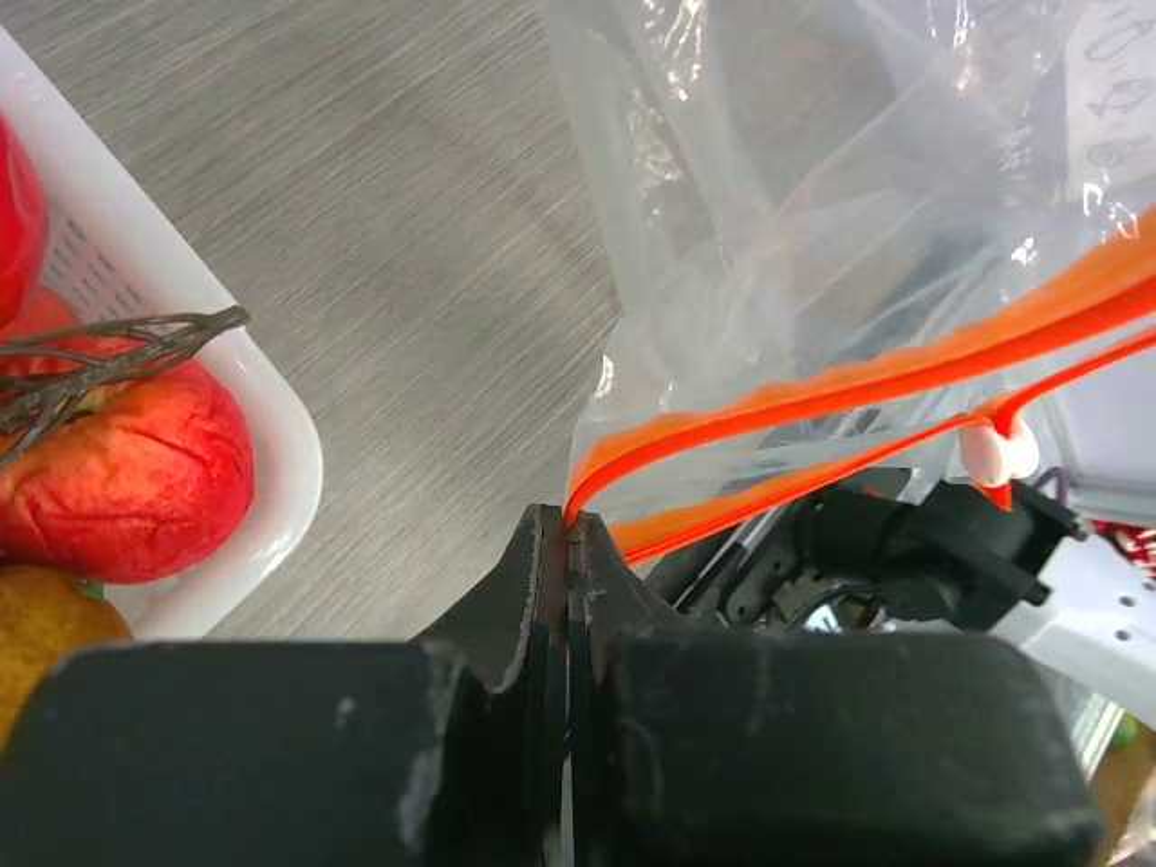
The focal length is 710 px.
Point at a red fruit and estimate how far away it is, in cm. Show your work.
Location: (138, 488)
Edge pixels: (95, 391), (150, 580)
Span in pixels = √((150 − 95)² + (580 − 391)²) = 197 px
Real span ≈ 5.0 cm
Distance = focal length × real span / span in pixels = 710 × 5.0 / 197 = 18.0 cm
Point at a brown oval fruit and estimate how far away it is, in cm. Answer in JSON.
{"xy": [49, 618], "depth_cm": 15.2}
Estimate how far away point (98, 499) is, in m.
0.166
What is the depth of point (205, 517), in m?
0.184
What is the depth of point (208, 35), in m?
0.283
